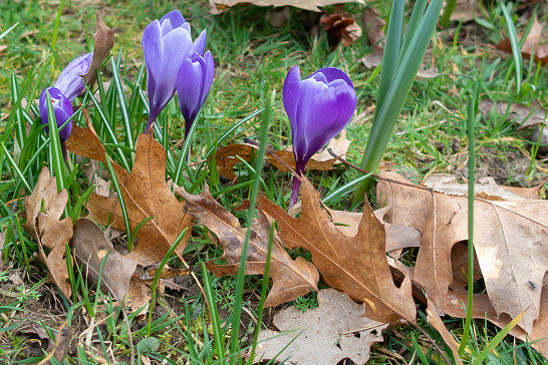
Grasp planning: width of the purple crocus flower at (316, 111) (mm)? Answer: 32 millimeters.
What is the maximum extent of the purple crocus flower at (316, 111) (mm)? Answer: 68 millimeters.
Tell me the distance from the viewpoint to the dry brown oak leaf at (534, 250). [mm] Answer: 452 millimeters.
